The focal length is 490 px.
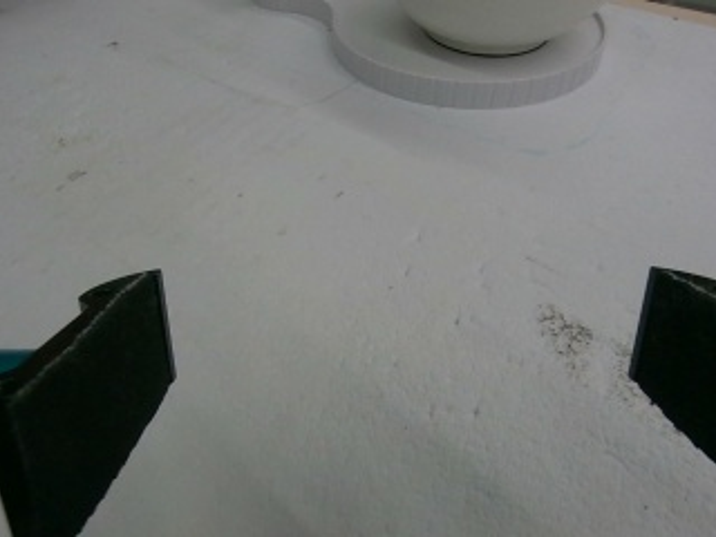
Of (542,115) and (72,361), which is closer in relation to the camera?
(72,361)

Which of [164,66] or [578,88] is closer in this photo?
[578,88]

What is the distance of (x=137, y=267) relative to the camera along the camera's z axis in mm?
190

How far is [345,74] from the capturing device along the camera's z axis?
287 mm

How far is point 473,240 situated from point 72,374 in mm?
159

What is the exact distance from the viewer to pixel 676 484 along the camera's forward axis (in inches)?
5.30

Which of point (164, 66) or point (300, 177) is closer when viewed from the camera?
point (300, 177)

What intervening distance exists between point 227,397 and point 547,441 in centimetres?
9.8

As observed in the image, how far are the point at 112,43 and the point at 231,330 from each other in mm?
261

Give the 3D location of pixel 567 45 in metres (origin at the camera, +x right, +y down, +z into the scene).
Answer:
(0.120, -0.128, 0.280)

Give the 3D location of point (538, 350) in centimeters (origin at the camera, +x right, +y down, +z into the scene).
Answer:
(6.0, 2.7, 16.3)

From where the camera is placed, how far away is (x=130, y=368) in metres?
0.077

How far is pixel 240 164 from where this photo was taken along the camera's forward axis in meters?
0.231

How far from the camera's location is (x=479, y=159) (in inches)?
9.09

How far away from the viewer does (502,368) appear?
0.520ft

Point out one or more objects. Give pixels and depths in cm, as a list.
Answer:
- matt white sheet (345, 278): 18.4 cm

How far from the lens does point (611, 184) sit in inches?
8.57

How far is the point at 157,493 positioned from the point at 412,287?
4.15 inches
